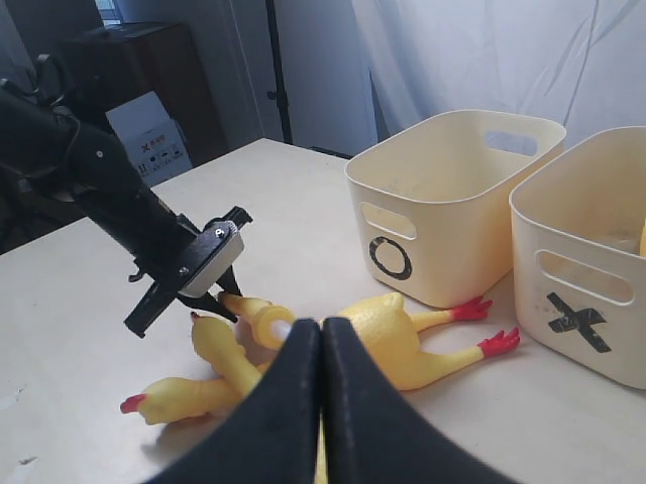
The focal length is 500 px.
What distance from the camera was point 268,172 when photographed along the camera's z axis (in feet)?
3.210

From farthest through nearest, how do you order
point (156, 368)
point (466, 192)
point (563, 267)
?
point (466, 192)
point (156, 368)
point (563, 267)

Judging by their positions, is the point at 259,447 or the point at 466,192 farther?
the point at 466,192

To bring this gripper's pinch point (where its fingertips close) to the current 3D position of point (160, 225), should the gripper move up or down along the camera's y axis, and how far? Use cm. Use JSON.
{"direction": "up", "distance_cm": 2.8}

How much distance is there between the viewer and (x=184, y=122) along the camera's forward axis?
204.7 centimetres

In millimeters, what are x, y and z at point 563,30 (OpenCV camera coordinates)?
(345, -272, 716)

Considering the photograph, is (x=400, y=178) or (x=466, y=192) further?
(x=466, y=192)

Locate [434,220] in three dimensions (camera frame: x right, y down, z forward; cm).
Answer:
(11.0, -0.1, 48.3)

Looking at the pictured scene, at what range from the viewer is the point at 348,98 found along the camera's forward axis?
143.1cm

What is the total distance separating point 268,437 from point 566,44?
2.616 feet

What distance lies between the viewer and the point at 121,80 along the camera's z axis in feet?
6.478

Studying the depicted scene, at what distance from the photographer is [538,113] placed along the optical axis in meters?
0.805

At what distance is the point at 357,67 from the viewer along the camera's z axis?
1.334 metres

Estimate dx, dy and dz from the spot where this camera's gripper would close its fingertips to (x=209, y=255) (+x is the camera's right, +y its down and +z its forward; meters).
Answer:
(-0.096, -0.002, 0.309)

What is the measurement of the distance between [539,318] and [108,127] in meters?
1.547

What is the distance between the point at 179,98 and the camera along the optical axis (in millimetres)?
2016

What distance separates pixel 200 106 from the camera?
6.897ft

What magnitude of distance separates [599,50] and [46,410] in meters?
0.815

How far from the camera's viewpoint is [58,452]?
47.4 centimetres

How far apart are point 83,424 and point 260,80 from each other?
1.487 metres

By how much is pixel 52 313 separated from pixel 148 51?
1.461m

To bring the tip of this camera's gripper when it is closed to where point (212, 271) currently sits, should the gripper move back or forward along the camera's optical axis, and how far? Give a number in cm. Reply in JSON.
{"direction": "forward", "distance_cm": 31.6}

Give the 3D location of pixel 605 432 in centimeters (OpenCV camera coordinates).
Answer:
(22.7, 16.9, 40.2)

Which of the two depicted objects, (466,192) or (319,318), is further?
(466,192)

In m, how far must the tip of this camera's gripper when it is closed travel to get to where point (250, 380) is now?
0.338

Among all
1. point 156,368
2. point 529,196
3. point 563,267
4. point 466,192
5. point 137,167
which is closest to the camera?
point 563,267

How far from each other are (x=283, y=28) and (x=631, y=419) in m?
1.376
